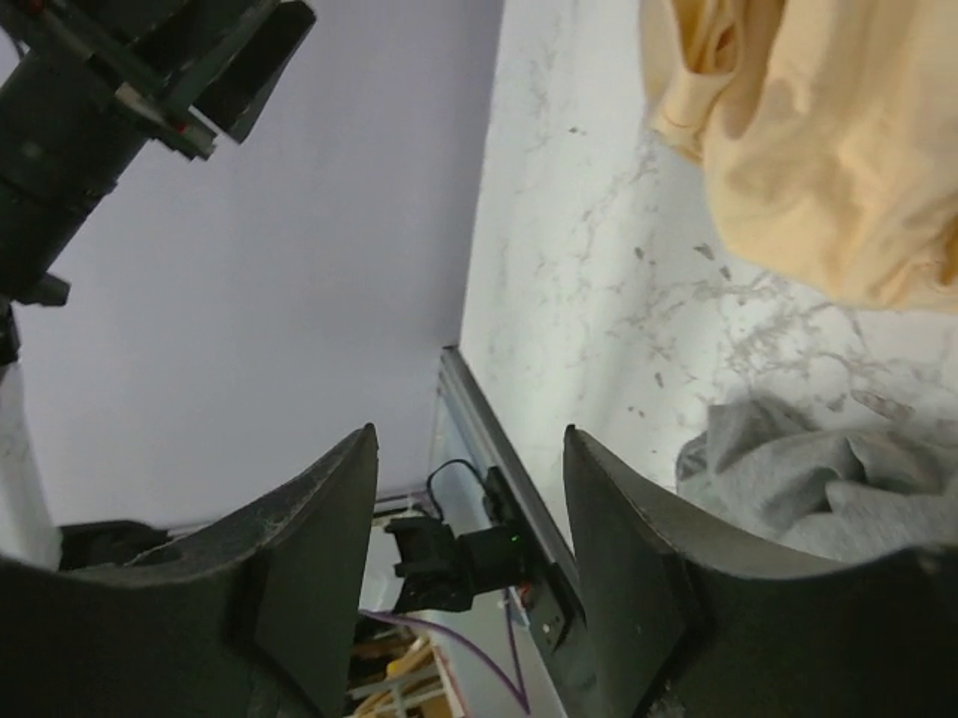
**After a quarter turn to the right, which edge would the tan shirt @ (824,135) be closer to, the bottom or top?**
bottom

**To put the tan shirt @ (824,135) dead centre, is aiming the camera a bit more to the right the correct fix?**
yes

